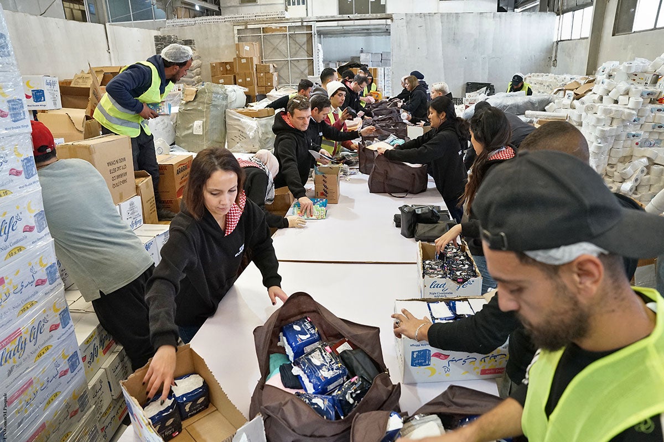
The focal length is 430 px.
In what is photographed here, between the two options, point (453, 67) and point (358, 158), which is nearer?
point (358, 158)

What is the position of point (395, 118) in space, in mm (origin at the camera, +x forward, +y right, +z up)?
(5523, 818, 1326)

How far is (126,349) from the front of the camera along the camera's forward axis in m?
2.19

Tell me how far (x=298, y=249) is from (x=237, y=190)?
0.72 m

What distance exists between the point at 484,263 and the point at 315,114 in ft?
6.79

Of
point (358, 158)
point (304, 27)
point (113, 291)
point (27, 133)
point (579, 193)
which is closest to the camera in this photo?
point (579, 193)

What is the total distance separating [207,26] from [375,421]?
41.4 feet

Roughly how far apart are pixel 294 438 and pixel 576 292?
2.34 ft

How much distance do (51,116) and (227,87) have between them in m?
3.03

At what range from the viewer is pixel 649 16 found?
24.9ft

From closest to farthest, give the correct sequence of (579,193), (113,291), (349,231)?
(579,193)
(113,291)
(349,231)

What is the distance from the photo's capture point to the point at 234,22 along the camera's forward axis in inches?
453

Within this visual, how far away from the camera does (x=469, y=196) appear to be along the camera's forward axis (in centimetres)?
234

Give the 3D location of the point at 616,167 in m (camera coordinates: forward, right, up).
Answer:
(5.26, 3.49, 0.66)

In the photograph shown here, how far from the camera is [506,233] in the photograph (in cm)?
64

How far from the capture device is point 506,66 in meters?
12.1

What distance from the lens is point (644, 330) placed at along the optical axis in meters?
0.66

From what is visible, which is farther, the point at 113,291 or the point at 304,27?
the point at 304,27

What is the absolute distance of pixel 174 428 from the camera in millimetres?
1197

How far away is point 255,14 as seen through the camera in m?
12.2

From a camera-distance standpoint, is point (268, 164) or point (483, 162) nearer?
point (483, 162)

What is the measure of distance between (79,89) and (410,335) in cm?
573

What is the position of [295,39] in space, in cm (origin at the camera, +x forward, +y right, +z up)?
(1171, -99, 498)
